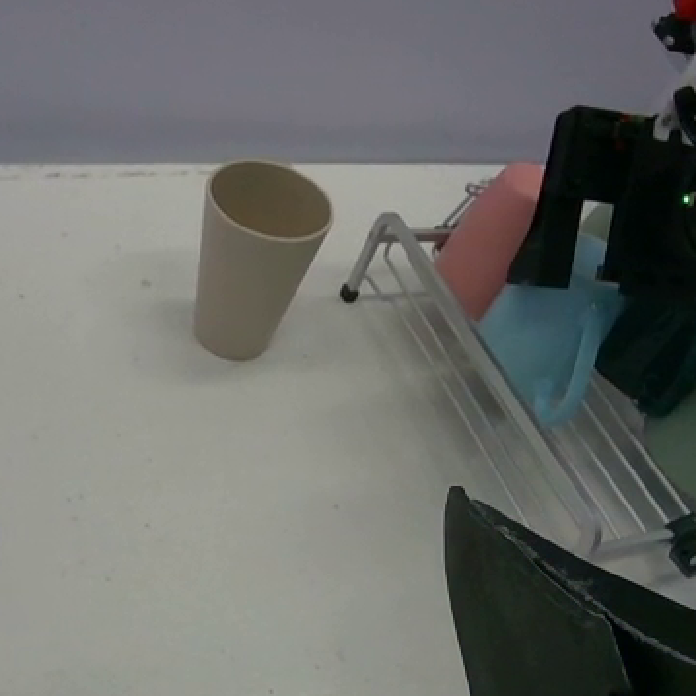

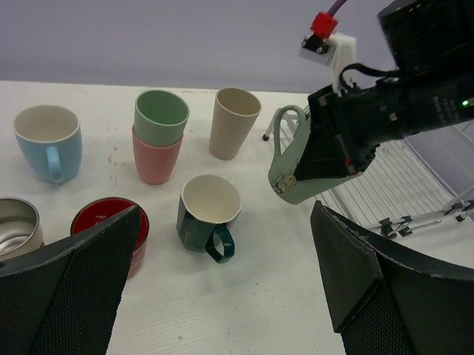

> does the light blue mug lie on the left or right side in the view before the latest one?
right
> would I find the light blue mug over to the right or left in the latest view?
left
